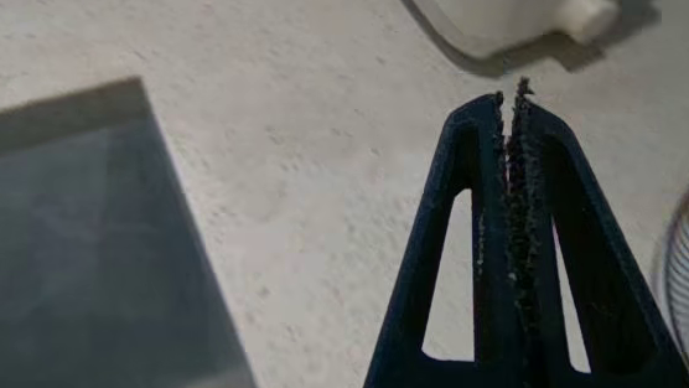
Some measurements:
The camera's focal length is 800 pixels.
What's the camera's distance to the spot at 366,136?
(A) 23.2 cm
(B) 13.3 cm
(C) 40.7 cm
(C)
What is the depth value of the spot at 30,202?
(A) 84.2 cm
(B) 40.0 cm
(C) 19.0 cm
(B)
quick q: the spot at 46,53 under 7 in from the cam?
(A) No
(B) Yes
(A)
